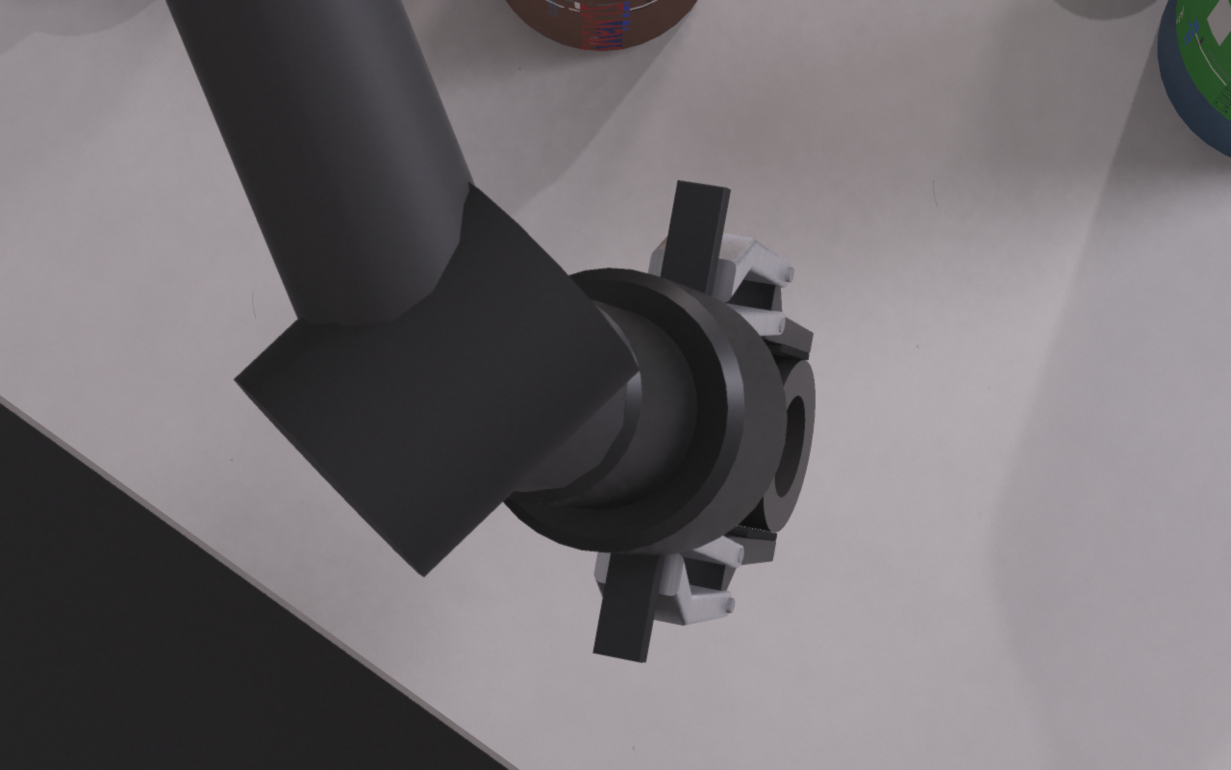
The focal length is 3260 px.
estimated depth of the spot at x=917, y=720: 45.9 inches.
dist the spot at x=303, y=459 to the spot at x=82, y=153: 5.5 inches.
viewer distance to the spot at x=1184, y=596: 46.1 inches.
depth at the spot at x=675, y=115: 47.2 inches.
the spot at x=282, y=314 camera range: 46.7 inches.
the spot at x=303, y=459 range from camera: 46.4 inches.
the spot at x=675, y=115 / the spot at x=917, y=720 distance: 9.3 inches.
